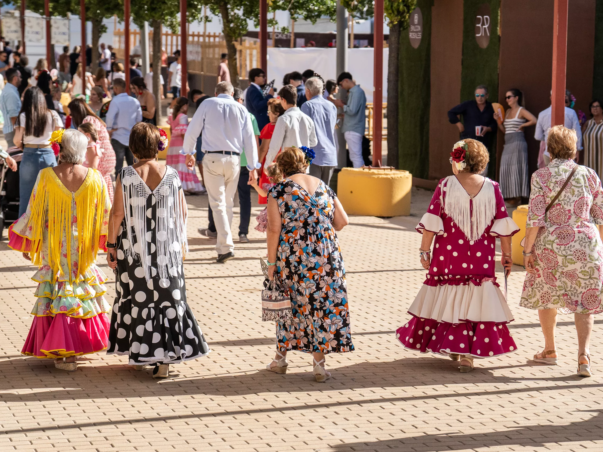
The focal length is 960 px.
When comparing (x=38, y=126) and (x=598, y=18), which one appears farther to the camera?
(x=598, y=18)

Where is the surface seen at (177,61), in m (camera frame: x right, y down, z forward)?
(-4.20, -5.58, 32.37)

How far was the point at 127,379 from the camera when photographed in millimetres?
6412

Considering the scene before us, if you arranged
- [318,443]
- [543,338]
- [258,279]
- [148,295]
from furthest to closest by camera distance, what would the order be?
[258,279] → [543,338] → [148,295] → [318,443]

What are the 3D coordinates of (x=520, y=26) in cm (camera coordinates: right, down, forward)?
(328, -299, 1445)

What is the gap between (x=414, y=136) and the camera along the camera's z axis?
1721 centimetres

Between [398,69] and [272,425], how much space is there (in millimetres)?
11218

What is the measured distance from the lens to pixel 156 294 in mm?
6287

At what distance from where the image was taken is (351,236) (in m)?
12.0

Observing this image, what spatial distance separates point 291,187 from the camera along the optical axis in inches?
246

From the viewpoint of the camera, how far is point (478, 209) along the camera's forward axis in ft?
21.3

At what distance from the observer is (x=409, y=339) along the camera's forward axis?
6753 mm

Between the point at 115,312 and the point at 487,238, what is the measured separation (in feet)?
8.47

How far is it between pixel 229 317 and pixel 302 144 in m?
3.21

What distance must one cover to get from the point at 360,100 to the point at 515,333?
887 cm

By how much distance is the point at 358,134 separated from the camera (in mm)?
16262

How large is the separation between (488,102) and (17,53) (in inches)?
888

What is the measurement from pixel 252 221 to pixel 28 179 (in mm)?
3612

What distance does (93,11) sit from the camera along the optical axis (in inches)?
1038

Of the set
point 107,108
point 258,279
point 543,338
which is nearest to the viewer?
point 543,338

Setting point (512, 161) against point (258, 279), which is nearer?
point (258, 279)

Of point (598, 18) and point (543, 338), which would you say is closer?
point (543, 338)

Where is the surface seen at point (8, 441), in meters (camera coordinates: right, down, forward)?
(-1.62, 1.19, 5.24)
